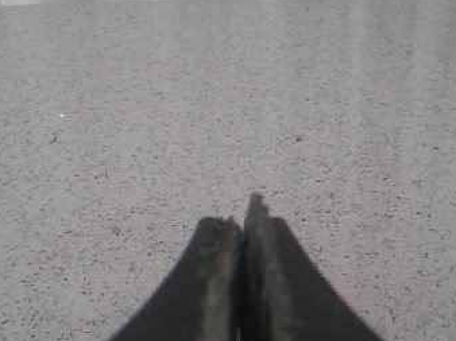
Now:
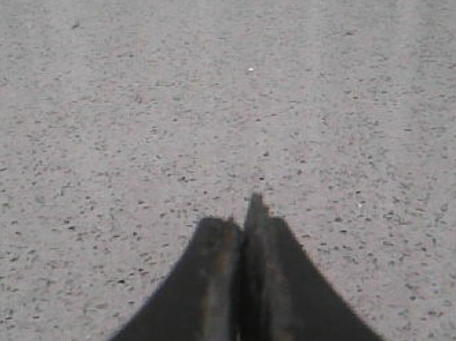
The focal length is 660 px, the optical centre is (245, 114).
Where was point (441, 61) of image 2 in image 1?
[376, 167]
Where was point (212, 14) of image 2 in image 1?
[176, 114]
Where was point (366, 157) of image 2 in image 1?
hidden
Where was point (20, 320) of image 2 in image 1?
out of view
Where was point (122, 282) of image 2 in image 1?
out of view
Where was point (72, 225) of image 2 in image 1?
out of view
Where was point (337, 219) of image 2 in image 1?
out of view
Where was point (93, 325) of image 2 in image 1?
out of view
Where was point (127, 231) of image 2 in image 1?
out of view
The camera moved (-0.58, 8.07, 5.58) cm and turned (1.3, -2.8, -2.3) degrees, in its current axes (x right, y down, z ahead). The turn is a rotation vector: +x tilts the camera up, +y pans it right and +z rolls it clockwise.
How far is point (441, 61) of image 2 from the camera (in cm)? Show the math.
Match in image 1: (376, 167)
Lens distortion: small
With the camera's turn undone = (376, 167) rotated by (-1.3, 2.8, 2.3) degrees = (408, 189)
Disparity in y = 189 − 61 = 128 px
Pixels from centre = 189 − 114 = 75 px
Depth = (focal length × move down − pixels from centre × move ahead) ÷ disparity = (660 × 8.07 − 75 × 5.58) ÷ 128 = (5326.2 − 418.5) ÷ 128 = 4907.7 ÷ 128 = 38.3 cm
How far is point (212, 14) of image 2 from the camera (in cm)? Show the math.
Match in image 1: (176, 114)
Lens distortion: small
With the camera's turn undone = (176, 114) rotated by (-1.3, 2.8, 2.3) degrees = (208, 127)
Disparity in y = 127 − 14 = 113 px
Pixels from centre = 127 − 114 = 13 px
Depth = (focal length × move down − pixels from centre × move ahead) ÷ disparity = (660 × 8.07 − 13 × 5.58) ÷ 113 = (5326.2 − 72.54) ÷ 113 = 5253.66 ÷ 113 = 46.5 cm
